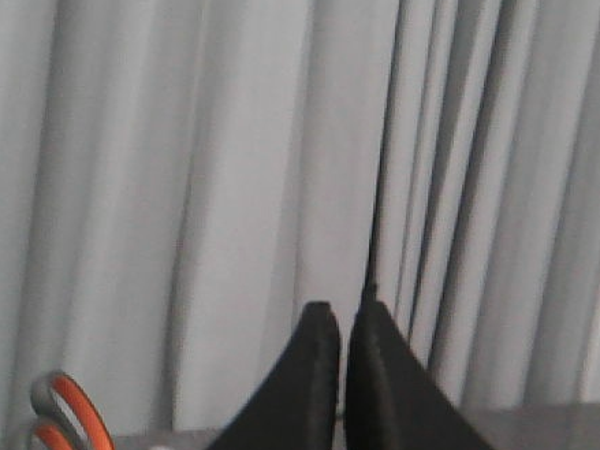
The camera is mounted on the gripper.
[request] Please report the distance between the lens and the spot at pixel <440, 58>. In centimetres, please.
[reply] 79.9
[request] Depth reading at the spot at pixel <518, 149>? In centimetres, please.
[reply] 92.1
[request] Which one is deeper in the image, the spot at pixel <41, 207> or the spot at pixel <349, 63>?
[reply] spot at pixel <349, 63>
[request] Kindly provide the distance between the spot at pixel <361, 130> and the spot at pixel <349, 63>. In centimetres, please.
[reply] 8.1
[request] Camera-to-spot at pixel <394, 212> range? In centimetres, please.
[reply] 82.1
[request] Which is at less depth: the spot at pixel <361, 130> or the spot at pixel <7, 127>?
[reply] spot at pixel <7, 127>
